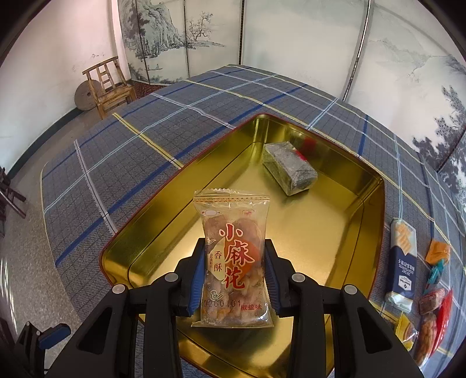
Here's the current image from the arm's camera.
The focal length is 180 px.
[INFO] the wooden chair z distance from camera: 127 cm
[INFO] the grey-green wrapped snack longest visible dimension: 7 cm
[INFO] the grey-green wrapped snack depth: 18 cm
